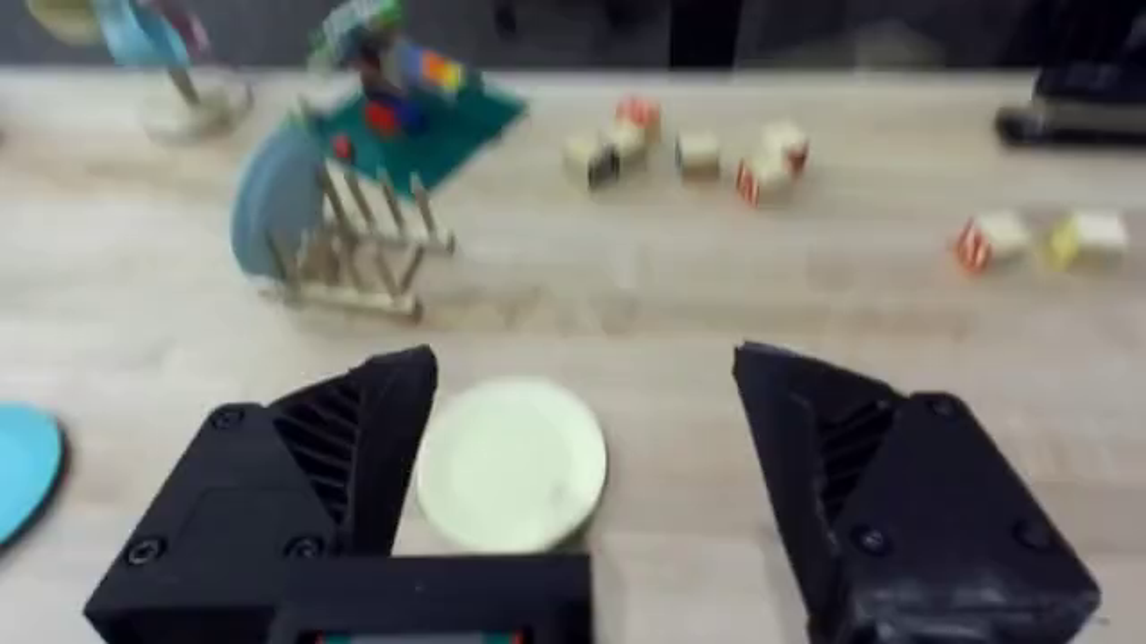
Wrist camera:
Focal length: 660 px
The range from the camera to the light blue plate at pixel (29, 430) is 0.429 m.
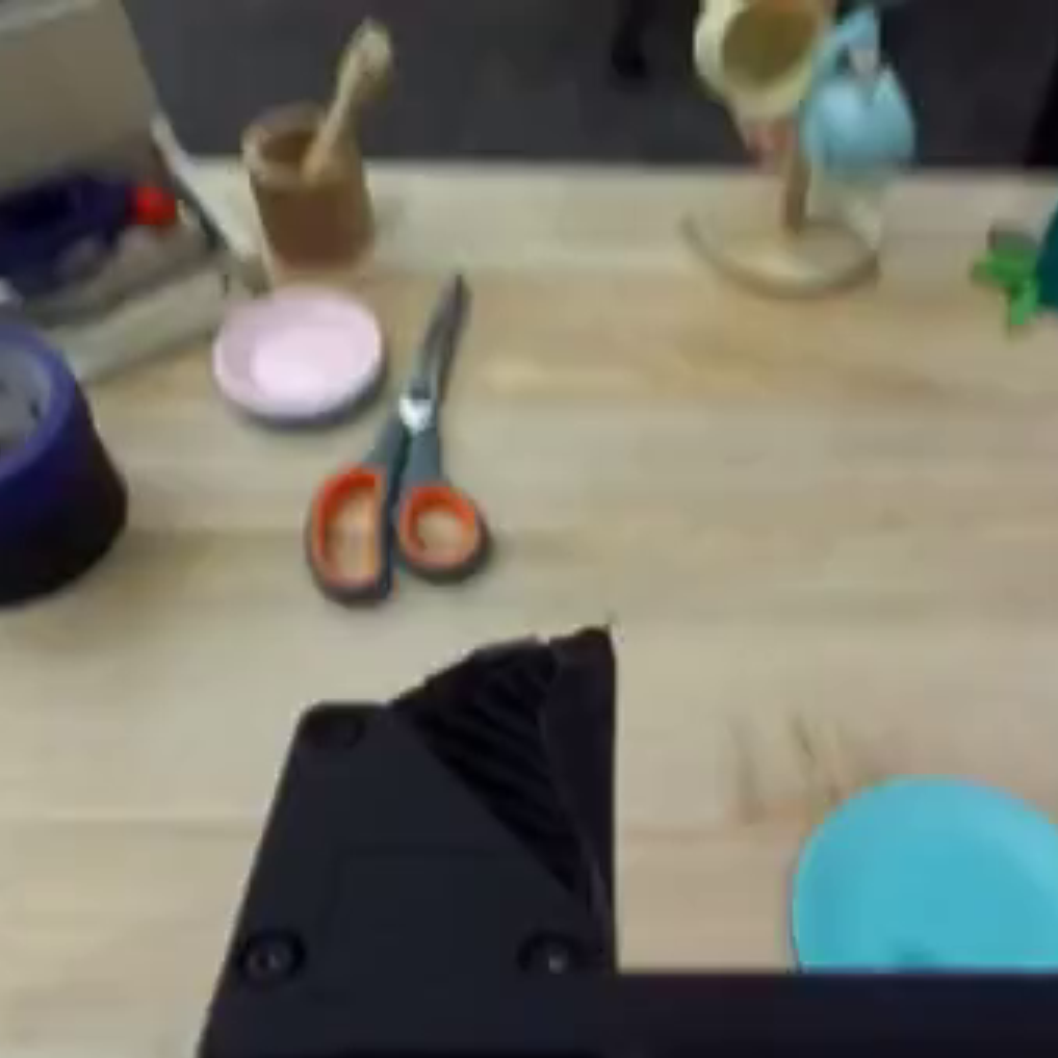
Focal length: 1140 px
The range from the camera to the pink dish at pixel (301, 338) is 0.559 m.
